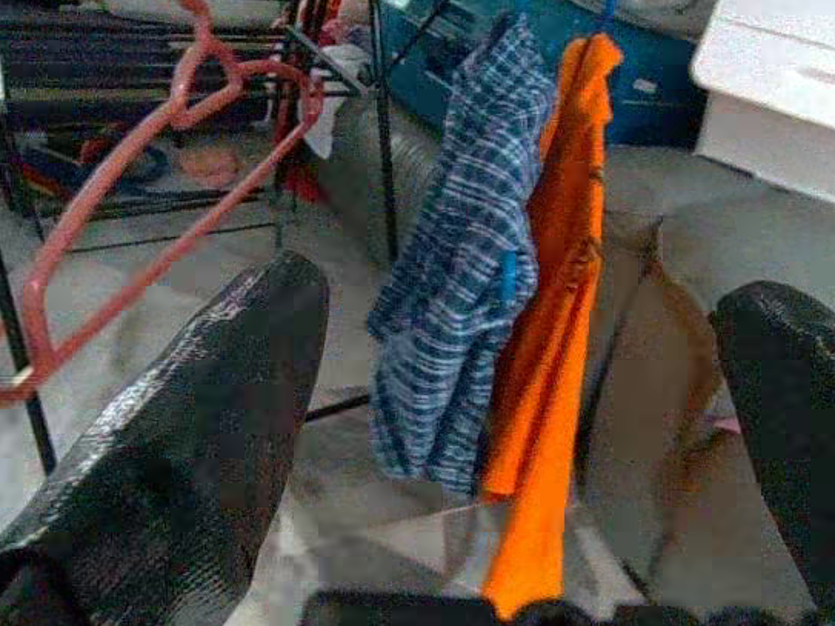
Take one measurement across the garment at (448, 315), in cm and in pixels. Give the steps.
True size ≈ 37.4 cm
Endpoints: (400, 476), (533, 35)
Size in the image = sqrt((533 - 400)^2 + (476 - 35)^2) = 461 px
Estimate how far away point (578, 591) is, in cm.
93.8
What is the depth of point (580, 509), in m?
1.04
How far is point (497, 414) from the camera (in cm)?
49.1
